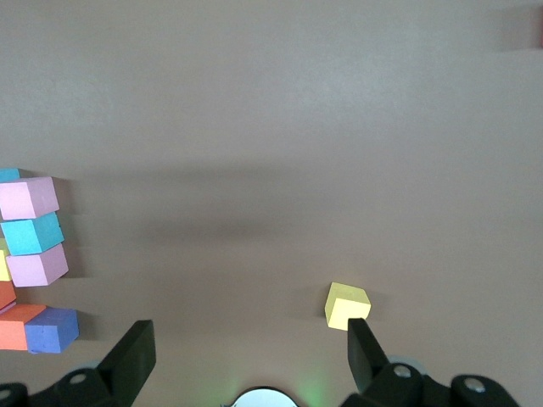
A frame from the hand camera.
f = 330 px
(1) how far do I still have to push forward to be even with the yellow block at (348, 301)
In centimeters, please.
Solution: about 38.3 cm
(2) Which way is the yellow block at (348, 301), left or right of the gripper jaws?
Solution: right
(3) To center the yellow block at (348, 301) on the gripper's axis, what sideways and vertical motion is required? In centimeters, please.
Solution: 14.3 cm right / 15.2 cm down
